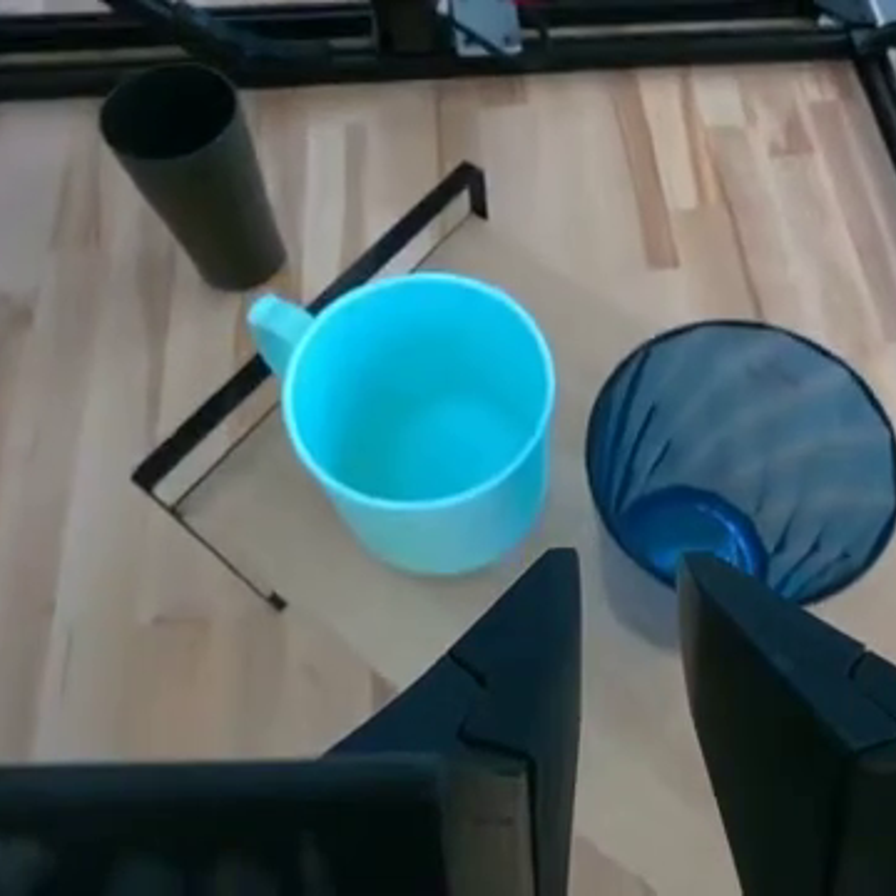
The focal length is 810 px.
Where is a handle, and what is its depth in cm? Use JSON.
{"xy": [280, 322], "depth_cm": 28.1}
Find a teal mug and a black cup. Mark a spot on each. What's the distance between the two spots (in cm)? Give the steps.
Teal mug: pixel (411, 369), depth ≈ 31.1 cm
Black cup: pixel (172, 125), depth ≈ 49.4 cm
Difference in the image plane ≈ 24.9 cm
Depth difference = 49.4 − 31.1 = 18.3 cm
Total distance = √(difference in the image plane² + depth difference²) = √(24.9² + 18.3²) = 30.9 cm
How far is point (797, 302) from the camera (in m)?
0.573
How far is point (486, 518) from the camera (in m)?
0.266
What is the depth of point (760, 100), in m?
0.658
